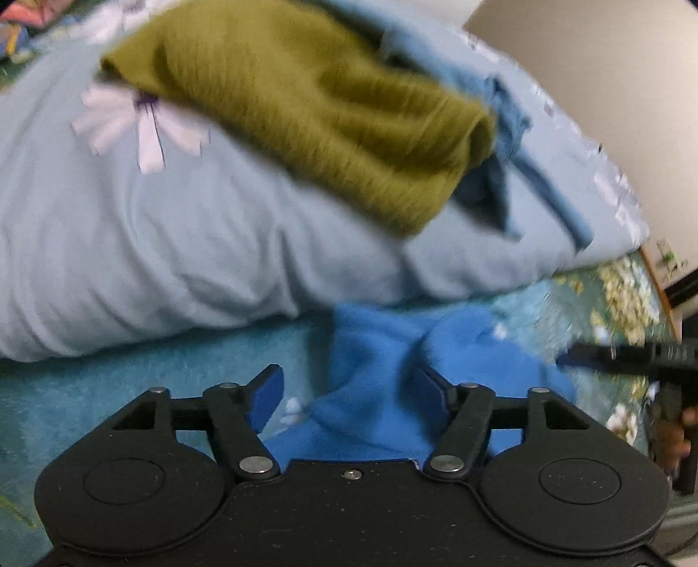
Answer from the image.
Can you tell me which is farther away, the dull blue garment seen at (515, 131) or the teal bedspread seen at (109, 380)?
the dull blue garment
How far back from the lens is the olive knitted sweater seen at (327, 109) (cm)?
19.9 cm
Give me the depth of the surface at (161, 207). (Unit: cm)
14.4 cm
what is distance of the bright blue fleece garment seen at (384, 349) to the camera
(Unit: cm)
19.0 cm
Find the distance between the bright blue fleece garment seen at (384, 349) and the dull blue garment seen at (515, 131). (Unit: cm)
34.9 cm
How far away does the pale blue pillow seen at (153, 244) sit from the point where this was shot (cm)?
13.6 cm
